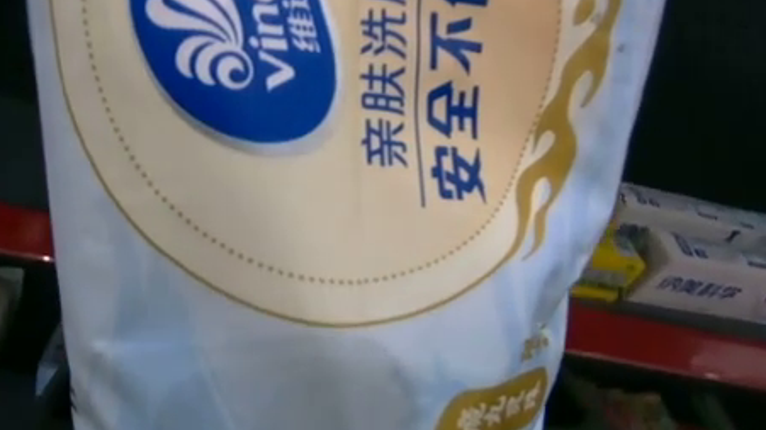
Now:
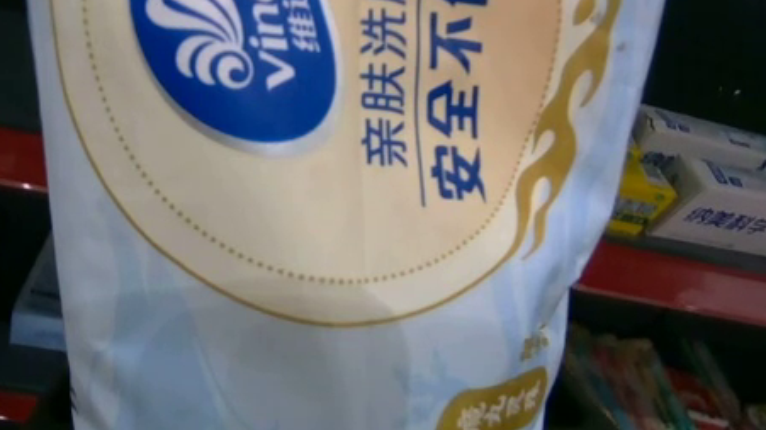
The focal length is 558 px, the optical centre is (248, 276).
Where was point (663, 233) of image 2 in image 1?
[639, 299]
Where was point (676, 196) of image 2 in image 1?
[646, 267]
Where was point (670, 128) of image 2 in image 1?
[640, 203]
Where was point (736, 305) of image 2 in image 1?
[714, 366]
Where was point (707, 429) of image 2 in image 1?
out of view
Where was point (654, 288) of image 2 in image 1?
[634, 350]
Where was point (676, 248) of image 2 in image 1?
[652, 314]
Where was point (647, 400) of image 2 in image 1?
out of view
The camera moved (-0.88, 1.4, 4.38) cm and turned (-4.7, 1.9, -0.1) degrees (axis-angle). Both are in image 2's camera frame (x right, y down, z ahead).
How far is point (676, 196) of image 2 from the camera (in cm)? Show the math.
Match in image 1: (646, 267)
Lens distortion: small
Without the rotation = (646, 267) rotated by (4.7, -1.9, 0.1) degrees = (620, 222)
Parallax in x = 620 − 676 = -56 px
Pixels from centre = 620 − 248 = 372 px
Depth = (focal length × move right − pixels from centre × move ahead) ÷ parallax = (558 × (-0.88) − 372 × 4.38) ÷ (-56) = (-491.04 − 1629.36) ÷ (-56) = -2120.4 ÷ (-56) = 37.9 cm
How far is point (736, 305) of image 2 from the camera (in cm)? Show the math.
Match in image 1: (714, 366)
Lens distortion: small
Without the rotation = (714, 366) rotated by (4.7, -1.9, 0.1) degrees = (679, 319)
Parallax in x = 679 − 736 = -57 px
Pixels from centre = 679 − 248 = 431 px
Depth = (focal length × move right − pixels from centre × move ahead) ÷ parallax = (558 × (-0.88) − 431 × 4.38) ÷ (-57) = (-491.04 − 1887.78) ÷ (-57) = -2378.82 ÷ (-57) = 41.7 cm
